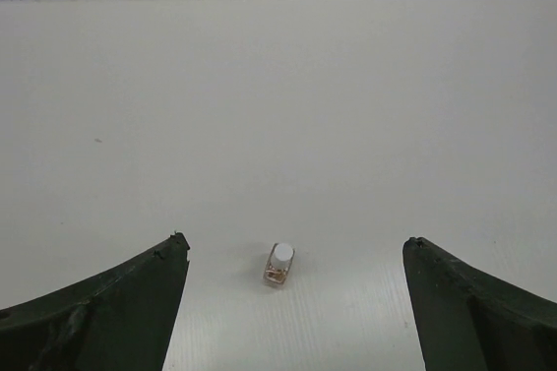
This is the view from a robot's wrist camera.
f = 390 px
Query: how far is the hand from the white cap at the finger tips
I need it in m. A rough figure will do.
Result: 0.19
